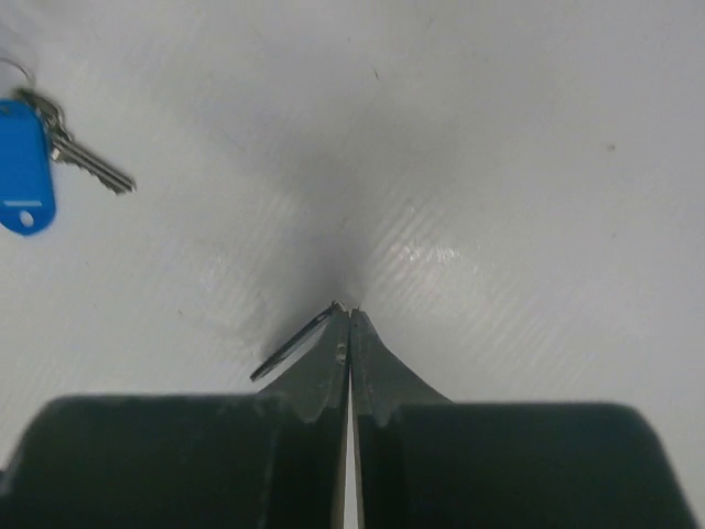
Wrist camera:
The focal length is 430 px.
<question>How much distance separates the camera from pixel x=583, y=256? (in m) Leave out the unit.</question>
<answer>0.181</answer>
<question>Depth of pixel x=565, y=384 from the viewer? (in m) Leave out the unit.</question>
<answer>0.192</answer>
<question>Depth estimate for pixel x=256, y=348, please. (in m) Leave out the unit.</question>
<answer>0.180</answer>
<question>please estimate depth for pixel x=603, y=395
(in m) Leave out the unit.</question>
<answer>0.194</answer>
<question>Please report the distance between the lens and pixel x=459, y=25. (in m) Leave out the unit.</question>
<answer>0.160</answer>
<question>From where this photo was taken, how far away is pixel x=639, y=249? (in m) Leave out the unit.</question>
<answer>0.182</answer>
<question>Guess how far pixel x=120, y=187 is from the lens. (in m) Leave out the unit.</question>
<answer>0.164</answer>
